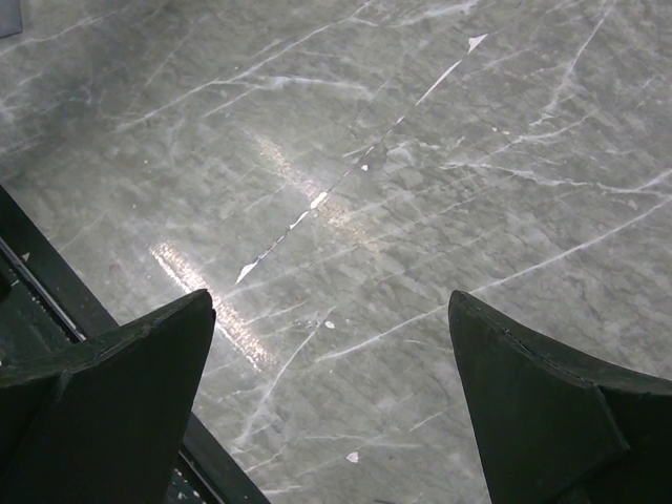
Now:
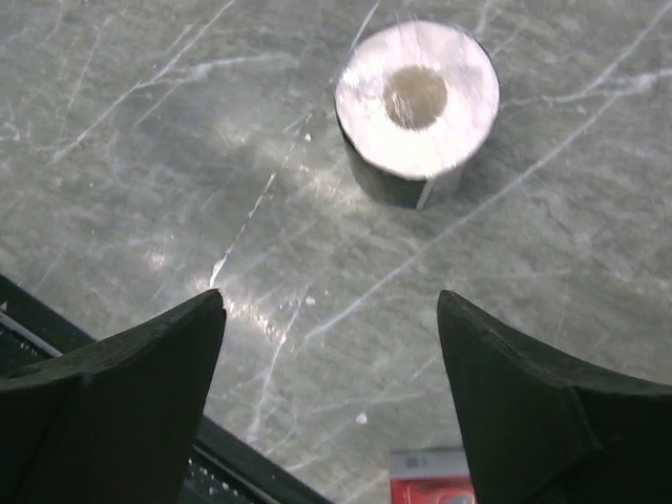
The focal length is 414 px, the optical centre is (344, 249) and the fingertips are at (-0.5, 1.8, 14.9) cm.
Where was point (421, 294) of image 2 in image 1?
[441, 345]
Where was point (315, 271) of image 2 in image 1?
[341, 297]
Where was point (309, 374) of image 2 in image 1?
[310, 398]
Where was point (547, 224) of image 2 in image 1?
[580, 305]
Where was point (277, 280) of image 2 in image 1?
[302, 297]
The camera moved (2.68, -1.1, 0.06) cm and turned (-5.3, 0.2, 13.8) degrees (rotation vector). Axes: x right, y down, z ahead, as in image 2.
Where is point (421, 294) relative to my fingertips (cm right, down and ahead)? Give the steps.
Match in image 1: (441, 345)
Lens distortion: small
Corrected for the turn = (441, 345) rotated by (5.3, -0.2, -13.8) degrees = (453, 281)
Shift in x = 453 - 421 = 32 px
Pixels from centre = 453 - 344 = 109 px
Depth = (focal length × move right - pixels from centre × move ahead) / shift = (414 × 2.68 - 109 × 0.06) / 32 = (1109.52 - 6.54) / 32 = 1102.98 / 32 = 34.5 cm
Right of the camera = (x - centre x) × depth / focal length = (421 - 344) × 34.5 / 414 = 6.4 cm
Down from the camera = (y - centre y) × depth / focal length = (294 - 249) × 34.5 / 414 = 3.8 cm
Offset = (right, down, depth) - fingertips = (6.4, 3.8, 34.5) - (-0.5, 1.8, 14.9) = (6.9, 2.0, 19.6) cm
Between the fingers? no
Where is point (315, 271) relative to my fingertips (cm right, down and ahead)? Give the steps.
Match in image 1: (341, 297)
Lens distortion: small
Corrected for the turn = (341, 297) rotated by (5.3, -0.2, -13.8) degrees = (346, 258)
Shift in x = 346 - 315 = 31 px
Pixels from centre = 346 - 344 = 2 px
Depth = (focal length × move right - pixels from centre × move ahead) / shift = (414 × 2.68 - 2 × 0.06) / 31 = (1109.52 - 0.12) / 31 = 1109.4 / 31 = 35.8 cm
Right of the camera = (x - centre x) × depth / focal length = (315 - 344) × 35.8 / 414 = -2.5 cm
Down from the camera = (y - centre y) × depth / focal length = (271 - 249) × 35.8 / 414 = 1.9 cm
Offset = (right, down, depth) - fingertips = (-2.5, 1.9, 35.8) - (-0.5, 1.8, 14.9) = (-2.0, 0.1, 20.9) cm
Between the fingers? no
